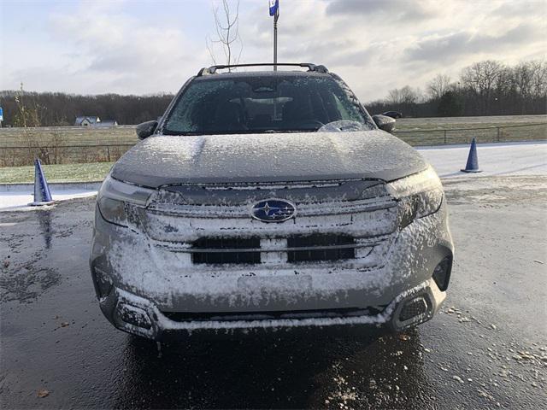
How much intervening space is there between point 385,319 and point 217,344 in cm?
118

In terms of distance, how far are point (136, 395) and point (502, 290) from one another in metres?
3.04

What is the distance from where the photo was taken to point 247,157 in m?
2.24

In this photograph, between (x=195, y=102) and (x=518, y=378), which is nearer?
(x=518, y=378)

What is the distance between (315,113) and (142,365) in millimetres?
2291

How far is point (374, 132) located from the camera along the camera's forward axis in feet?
9.67

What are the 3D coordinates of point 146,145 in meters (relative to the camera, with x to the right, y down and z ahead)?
(-0.84, -0.39, 2.68)

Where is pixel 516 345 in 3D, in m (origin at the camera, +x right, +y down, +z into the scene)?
(1.59, 0.92, 2.65)

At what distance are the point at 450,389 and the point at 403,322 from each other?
56 centimetres

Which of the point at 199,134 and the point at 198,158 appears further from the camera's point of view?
the point at 199,134

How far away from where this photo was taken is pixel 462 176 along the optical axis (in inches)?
408

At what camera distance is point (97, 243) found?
208 cm

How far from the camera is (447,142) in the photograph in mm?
28156

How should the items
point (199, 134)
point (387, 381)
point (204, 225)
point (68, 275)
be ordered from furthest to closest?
point (68, 275) > point (199, 134) > point (387, 381) > point (204, 225)

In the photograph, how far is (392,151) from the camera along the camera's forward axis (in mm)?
2400

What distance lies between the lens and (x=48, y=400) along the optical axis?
2164mm

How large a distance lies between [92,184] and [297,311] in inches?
360

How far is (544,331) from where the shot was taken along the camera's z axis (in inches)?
111

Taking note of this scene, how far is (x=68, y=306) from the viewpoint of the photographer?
3.36m

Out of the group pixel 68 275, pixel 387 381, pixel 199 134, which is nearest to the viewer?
pixel 387 381

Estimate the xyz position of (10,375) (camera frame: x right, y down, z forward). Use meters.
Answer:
(-1.56, 1.02, 2.41)

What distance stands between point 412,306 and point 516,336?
1.30 m

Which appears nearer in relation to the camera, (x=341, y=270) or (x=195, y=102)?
(x=341, y=270)
